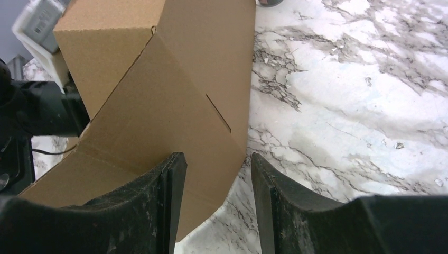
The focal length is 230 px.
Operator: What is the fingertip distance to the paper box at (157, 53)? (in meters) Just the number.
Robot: 0.072
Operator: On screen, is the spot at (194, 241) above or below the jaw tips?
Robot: below
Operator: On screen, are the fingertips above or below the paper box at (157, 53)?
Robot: below
